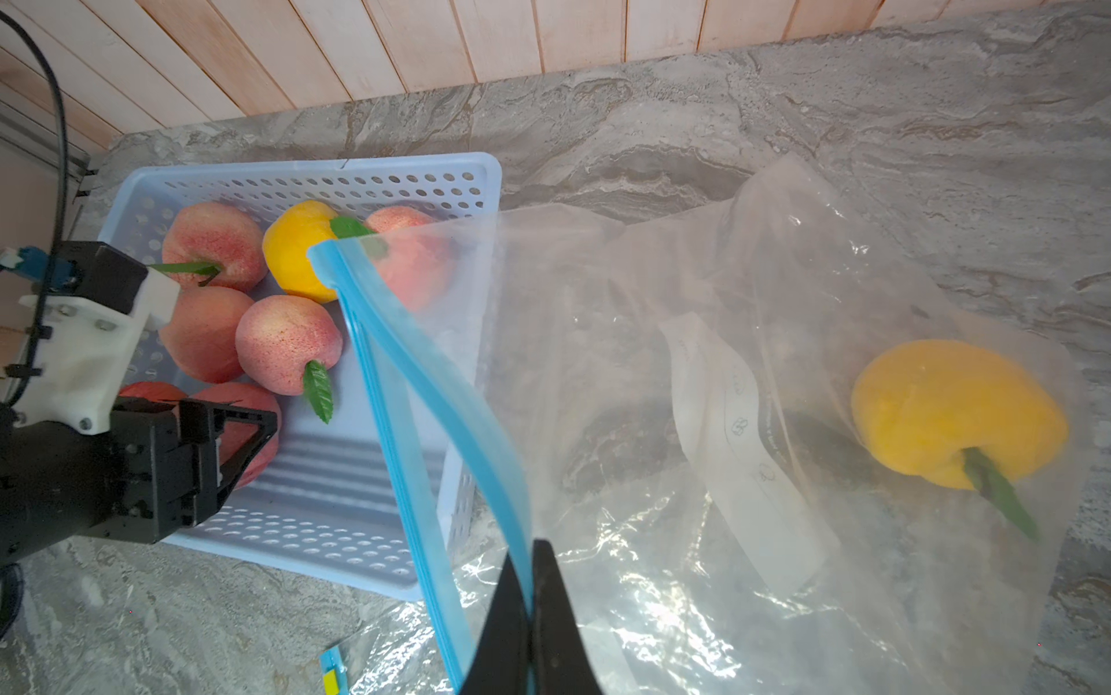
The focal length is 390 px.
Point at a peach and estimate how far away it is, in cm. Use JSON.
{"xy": [198, 334], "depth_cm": 30.3}
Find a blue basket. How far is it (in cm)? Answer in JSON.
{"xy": [345, 534], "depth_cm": 27.9}
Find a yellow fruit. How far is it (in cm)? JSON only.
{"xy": [943, 397], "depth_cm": 21.1}
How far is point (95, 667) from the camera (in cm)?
31.7
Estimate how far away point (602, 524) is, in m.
0.267
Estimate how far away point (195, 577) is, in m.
0.321
